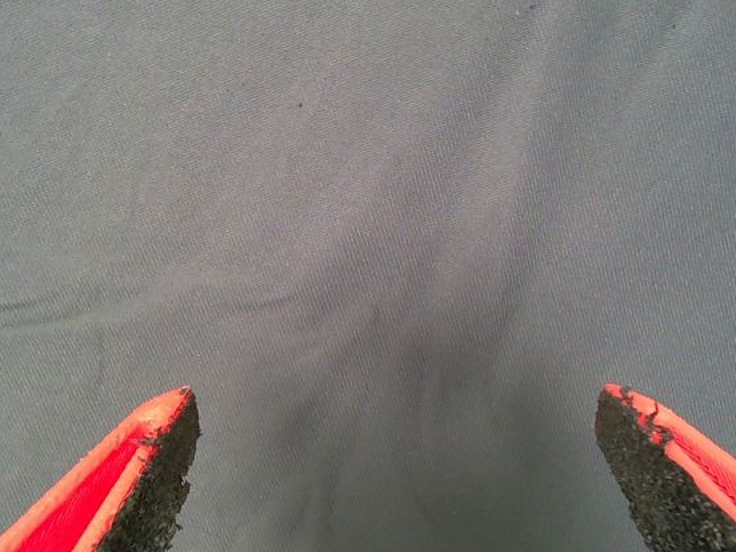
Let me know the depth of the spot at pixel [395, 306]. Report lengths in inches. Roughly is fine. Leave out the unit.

6

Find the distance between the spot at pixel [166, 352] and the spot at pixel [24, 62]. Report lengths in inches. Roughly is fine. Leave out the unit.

4

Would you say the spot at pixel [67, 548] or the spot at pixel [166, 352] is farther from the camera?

spot at pixel [166, 352]

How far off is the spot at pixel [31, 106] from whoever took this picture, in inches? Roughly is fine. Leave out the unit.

6

